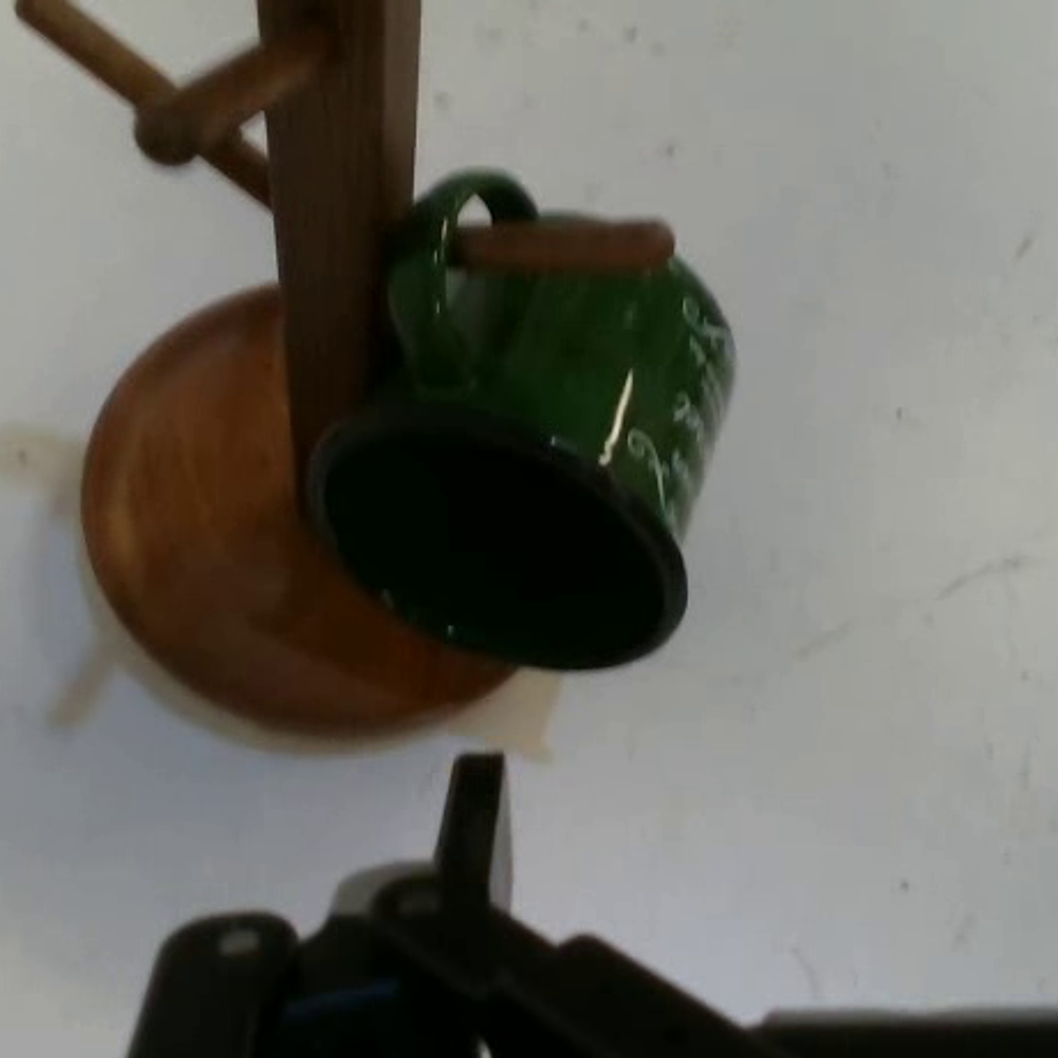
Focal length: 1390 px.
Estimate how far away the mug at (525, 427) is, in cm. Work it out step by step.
Physical span ≈ 7.4 cm
Endpoints: (384, 375), (697, 490)
Span in the image = √((697 - 384)² + (490 - 375)²) = 333 px
Depth = focal length × physical span / span in the image = 1390 × 7.4 / 333 = 30.9 cm
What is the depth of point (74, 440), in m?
0.425
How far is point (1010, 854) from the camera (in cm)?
39.7
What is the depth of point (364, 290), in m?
0.295
